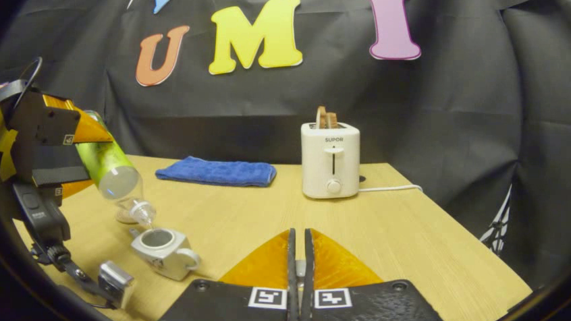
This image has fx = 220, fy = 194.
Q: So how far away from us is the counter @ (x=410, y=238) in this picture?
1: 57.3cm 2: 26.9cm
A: 2
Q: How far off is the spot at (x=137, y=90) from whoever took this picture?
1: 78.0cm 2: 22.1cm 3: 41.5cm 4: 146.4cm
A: 1
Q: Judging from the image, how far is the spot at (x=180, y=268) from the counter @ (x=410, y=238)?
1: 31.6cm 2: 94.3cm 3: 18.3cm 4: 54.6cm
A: 1
